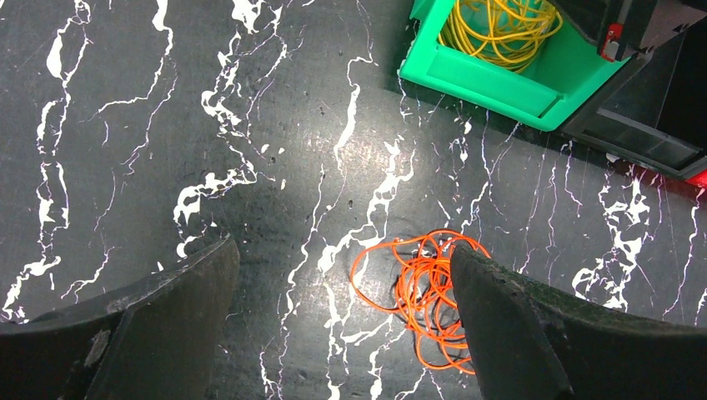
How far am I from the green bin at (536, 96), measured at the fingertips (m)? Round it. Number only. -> 0.18
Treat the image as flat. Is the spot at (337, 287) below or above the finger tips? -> below
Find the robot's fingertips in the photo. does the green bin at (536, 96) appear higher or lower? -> higher
